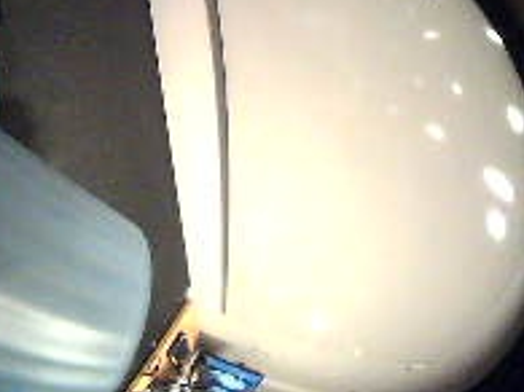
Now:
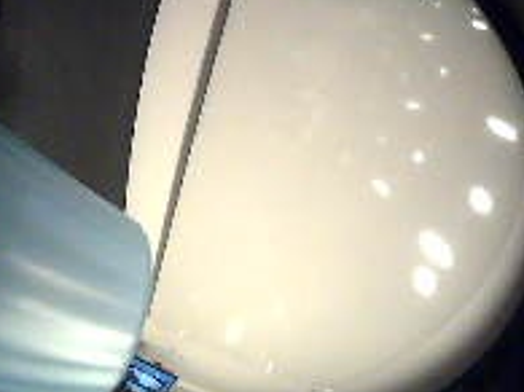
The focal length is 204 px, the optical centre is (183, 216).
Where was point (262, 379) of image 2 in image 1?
[349, 367]
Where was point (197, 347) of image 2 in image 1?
[280, 339]
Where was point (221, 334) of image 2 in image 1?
[305, 320]
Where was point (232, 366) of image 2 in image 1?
[320, 355]
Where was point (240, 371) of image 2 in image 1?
[329, 360]
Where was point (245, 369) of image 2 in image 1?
[334, 356]
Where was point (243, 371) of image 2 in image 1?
[332, 359]
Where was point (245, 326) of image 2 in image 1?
[330, 305]
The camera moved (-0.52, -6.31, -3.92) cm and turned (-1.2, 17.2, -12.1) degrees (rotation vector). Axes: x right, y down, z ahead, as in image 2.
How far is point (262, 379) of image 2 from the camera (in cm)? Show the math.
Match in image 1: (349, 367)
Lens distortion: too large to triangulate
Estimated depth ≈ 98.1 cm
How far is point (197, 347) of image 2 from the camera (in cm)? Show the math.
Match in image 1: (280, 339)
Lens distortion: too large to triangulate
Estimated depth ≈ 100.5 cm
